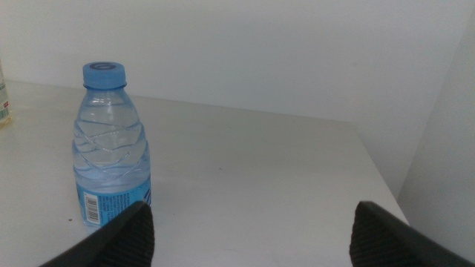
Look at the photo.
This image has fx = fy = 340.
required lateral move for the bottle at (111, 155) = left
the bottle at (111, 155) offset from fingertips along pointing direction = 15.5 cm
